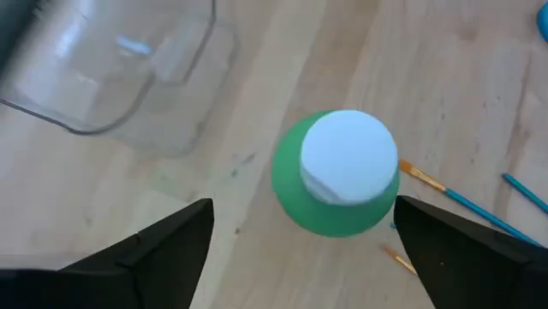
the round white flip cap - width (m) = 0.030
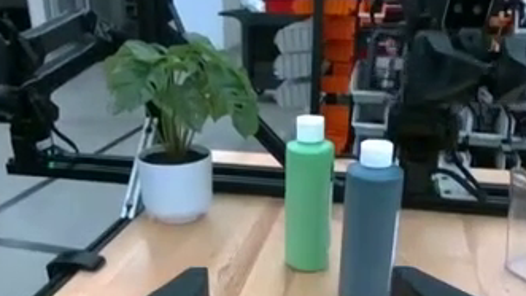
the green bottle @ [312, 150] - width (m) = 0.046
